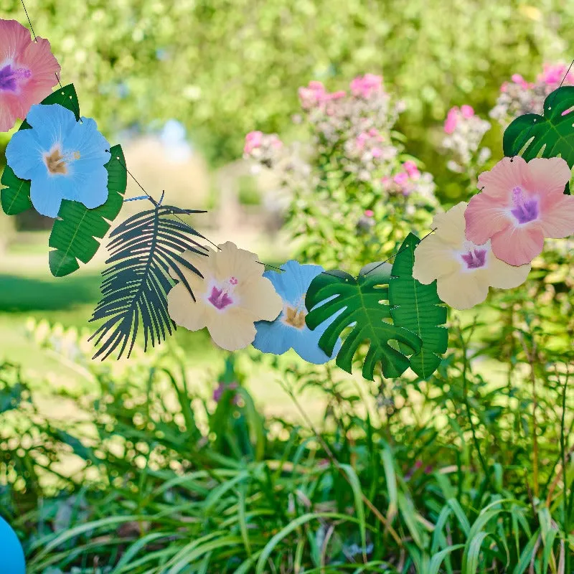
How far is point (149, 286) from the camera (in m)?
1.827
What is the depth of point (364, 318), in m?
1.858
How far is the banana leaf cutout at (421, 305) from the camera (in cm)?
184.7
